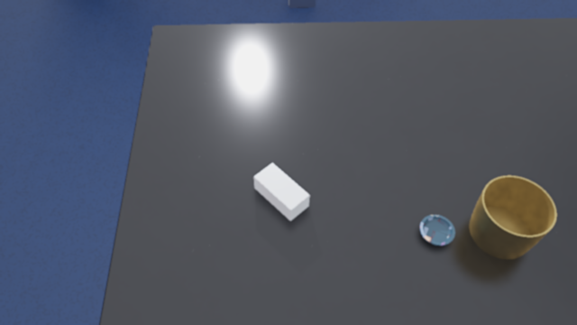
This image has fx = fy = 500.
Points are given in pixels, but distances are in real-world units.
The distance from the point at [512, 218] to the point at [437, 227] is 0.118 m.
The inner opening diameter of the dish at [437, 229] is 0.043 m.
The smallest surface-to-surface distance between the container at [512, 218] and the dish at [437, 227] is 0.025 m.
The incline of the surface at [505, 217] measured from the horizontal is 0 deg.
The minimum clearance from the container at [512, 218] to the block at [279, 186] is 0.240 m.
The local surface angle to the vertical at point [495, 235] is 2 deg.
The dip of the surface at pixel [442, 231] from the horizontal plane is 1 deg.
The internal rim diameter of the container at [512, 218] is 0.095 m.
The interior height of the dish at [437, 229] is 0.008 m.
